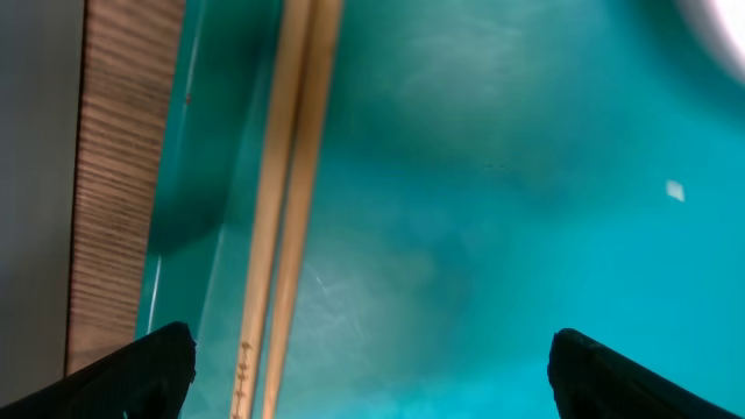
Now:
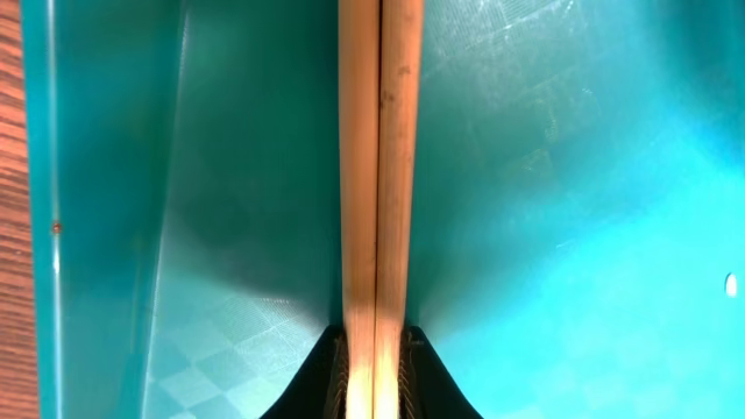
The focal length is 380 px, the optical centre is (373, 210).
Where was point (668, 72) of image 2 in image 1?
[608, 21]
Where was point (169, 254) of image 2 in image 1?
[247, 150]
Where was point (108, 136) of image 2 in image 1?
[224, 48]
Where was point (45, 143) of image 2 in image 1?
[186, 47]
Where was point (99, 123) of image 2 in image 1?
[220, 38]
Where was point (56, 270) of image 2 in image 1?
[176, 144]
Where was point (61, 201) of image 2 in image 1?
[189, 90]
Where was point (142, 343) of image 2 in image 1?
[217, 228]
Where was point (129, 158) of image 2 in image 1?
[233, 68]
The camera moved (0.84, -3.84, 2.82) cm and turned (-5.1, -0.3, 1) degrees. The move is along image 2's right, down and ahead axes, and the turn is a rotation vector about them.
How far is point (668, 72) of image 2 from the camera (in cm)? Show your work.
In image 1: (608, 21)
Lens distortion: small
With the camera's turn undone = (608, 21) rotated by (5.1, 0.3, -1) degrees = (619, -28)
Disparity in y = -28 − 72 = -100 px
Pixels from centre = -28 − 210 = -238 px
Depth = (focal length × move down − pixels from centre × move ahead) ÷ disparity = (380 × (-3.84) − (-238) × 2.82) ÷ (-100) = (-1459.2 − (-671.16)) ÷ (-100) = -788.04 ÷ (-100) = 7.9 cm
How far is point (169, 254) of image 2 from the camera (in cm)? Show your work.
In image 1: (247, 150)
Lens distortion: small
With the camera's turn undone = (247, 150) rotated by (5.1, 0.3, -1) degrees = (246, 117)
Disparity in y = 117 − 254 = -137 px
Pixels from centre = 117 − 210 = -93 px
Depth = (focal length × move down − pixels from centre × move ahead) ÷ disparity = (380 × (-3.84) − (-93) × 2.82) ÷ (-137) = (-1459.2 − (-262.26)) ÷ (-137) = -1196.94 ÷ (-137) = 8.7 cm
